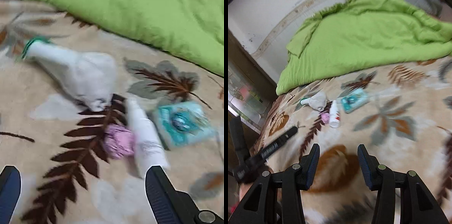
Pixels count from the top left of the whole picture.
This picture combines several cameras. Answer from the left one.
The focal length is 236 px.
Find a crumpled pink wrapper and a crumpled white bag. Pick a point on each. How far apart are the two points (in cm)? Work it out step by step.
Crumpled pink wrapper: pixel (120, 141), depth ≈ 22.1 cm
Crumpled white bag: pixel (81, 74), depth ≈ 23.1 cm
Gap in the image plane ≈ 7.4 cm
Depth gap = 23.1 - 22.1 = 1.0 cm
Total distance = √(gap in the image plane² + depth gap²) = √(7.4² + 1.0²) = 7.5 cm
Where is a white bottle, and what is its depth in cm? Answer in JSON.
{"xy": [146, 139], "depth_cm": 22.6}
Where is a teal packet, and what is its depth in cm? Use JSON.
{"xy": [183, 124], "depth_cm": 26.6}
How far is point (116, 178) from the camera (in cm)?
21.4
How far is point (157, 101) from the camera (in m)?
0.314
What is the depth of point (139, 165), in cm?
22.1
